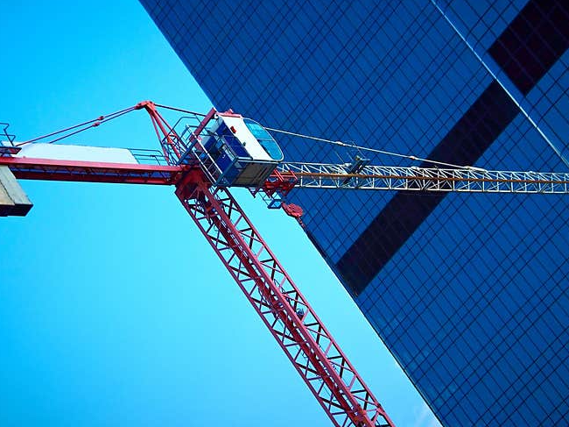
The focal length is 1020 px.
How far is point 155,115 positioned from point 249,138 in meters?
7.16

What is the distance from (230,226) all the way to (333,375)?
11405 mm

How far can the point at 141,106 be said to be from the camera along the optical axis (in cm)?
6293

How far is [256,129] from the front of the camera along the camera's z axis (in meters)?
59.5

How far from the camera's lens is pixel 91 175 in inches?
2266

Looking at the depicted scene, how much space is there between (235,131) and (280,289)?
10762 mm

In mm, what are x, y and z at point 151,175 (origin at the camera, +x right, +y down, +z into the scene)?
(-7965, -2246, 60460)

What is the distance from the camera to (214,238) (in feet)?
206

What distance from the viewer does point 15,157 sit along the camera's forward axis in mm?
52509

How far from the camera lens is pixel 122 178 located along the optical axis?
59621 mm

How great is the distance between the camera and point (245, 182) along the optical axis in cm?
5925

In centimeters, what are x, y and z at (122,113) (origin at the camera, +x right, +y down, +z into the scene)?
(-1000, -615, 6238)

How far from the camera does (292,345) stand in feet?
210

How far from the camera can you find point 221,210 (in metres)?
61.5

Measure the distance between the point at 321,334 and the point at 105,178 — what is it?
17.0 metres

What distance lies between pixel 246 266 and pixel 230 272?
3.84 feet

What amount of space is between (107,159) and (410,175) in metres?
25.5

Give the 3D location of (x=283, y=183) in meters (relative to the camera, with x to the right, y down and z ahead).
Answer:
(-0.08, -1.87, 63.88)
